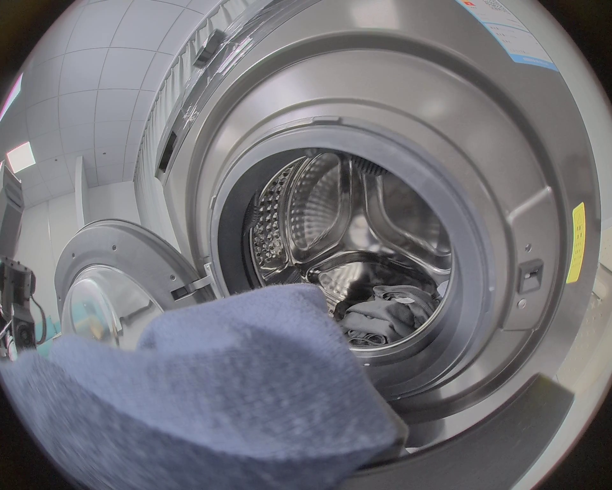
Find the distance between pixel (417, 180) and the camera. Around 0.086 m
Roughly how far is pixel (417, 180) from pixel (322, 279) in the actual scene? Around 0.469 m
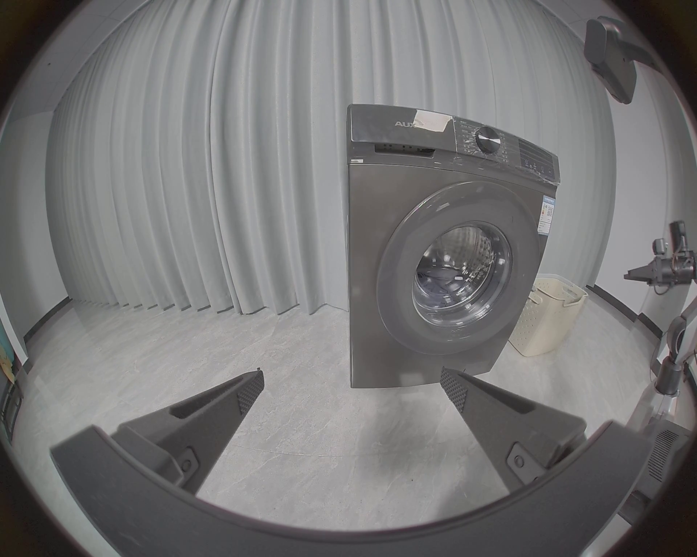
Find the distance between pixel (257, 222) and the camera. Around 0.843 m
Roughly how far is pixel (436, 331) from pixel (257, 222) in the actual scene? Around 0.882 m
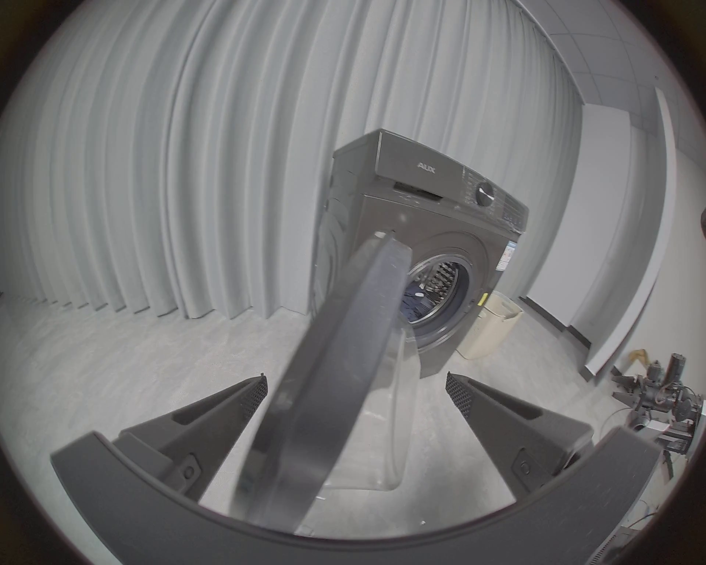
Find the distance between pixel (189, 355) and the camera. Around 0.659 m
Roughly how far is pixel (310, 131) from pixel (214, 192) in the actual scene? Around 0.453 m
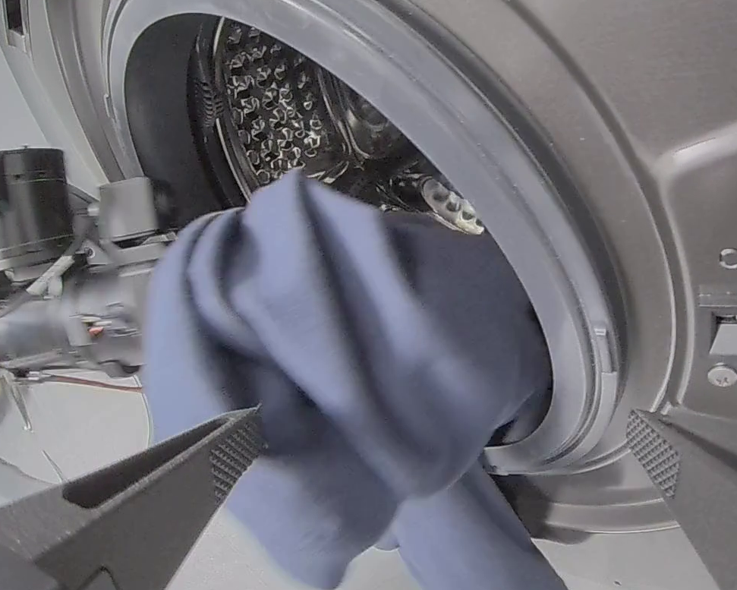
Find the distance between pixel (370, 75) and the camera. Around 0.086 m
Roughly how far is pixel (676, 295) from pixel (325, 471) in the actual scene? Around 0.112 m
